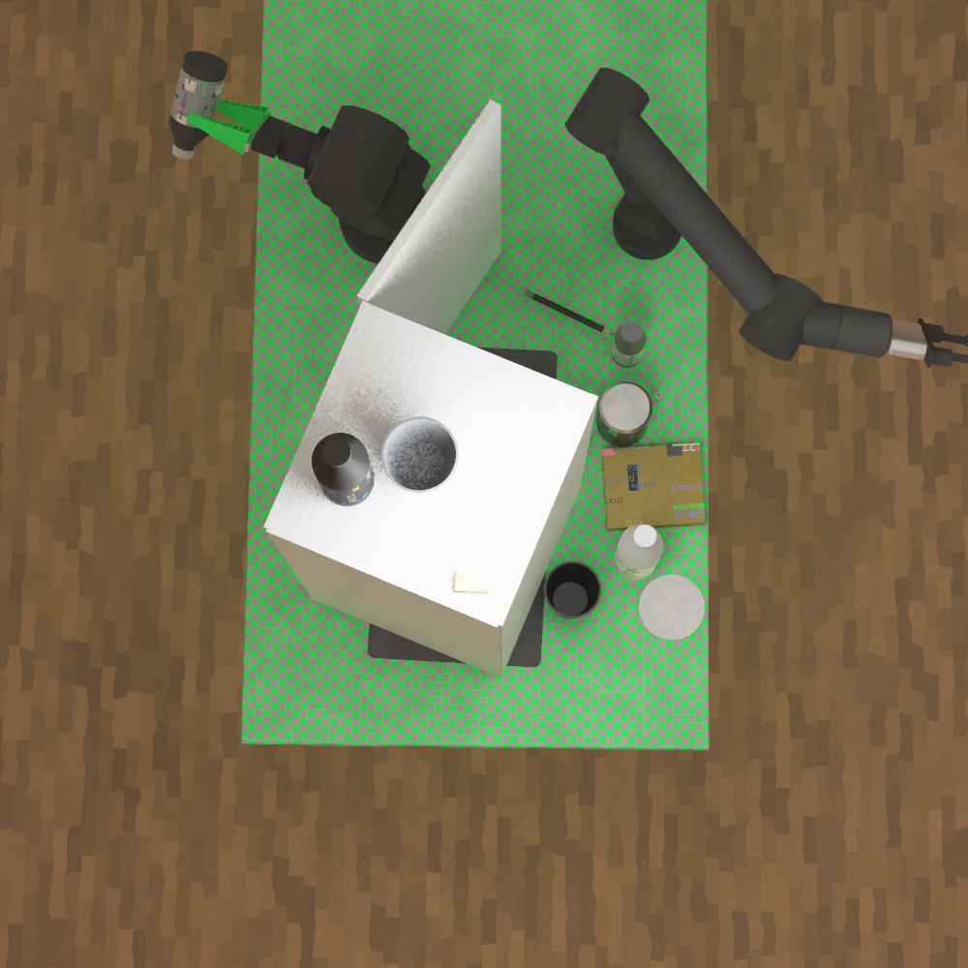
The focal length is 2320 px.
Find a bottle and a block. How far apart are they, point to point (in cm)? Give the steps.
Bottle: at (196, 99), depth ≈ 317.9 cm
Block: at (471, 582), depth ≈ 261.6 cm
Offset in the image plane ≈ 74.3 cm
Depth offset = 317.9 − 261.6 = 56.3 cm
Straight-line distance = √(offset in the image plane² + depth offset²) = √(74.3² + 56.3²) = 93.2 cm
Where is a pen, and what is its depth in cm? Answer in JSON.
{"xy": [566, 312], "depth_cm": 334.2}
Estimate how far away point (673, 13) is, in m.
3.42
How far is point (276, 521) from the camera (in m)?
2.64
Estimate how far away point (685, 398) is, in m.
3.33
